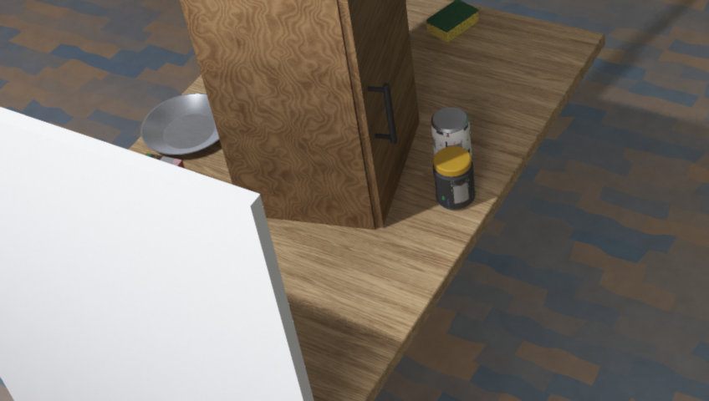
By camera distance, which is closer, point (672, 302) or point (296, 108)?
point (296, 108)

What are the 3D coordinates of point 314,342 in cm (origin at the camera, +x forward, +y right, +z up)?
(180.4, -6.3, -22.5)

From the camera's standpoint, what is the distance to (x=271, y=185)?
6.398ft

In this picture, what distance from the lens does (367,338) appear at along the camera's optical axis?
1.79 m

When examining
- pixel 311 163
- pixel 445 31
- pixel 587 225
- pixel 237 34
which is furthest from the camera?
pixel 587 225

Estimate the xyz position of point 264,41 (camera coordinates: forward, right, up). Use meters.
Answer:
(1.717, -0.136, 0.240)

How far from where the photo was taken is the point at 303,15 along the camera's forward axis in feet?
5.45

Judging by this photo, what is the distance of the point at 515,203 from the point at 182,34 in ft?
4.63

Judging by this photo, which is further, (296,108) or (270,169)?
(270,169)

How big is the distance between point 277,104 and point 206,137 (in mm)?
414

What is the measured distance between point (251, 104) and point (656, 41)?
208.5 centimetres

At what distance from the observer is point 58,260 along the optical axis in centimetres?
160.0

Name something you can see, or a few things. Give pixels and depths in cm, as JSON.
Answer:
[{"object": "plate", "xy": [180, 125], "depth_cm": 222.1}]

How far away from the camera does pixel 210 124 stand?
221.2 cm

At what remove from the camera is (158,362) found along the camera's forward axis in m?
1.66

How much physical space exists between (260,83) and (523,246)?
1.41 metres

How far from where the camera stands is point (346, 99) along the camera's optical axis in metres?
1.76

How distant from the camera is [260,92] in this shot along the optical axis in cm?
179.7
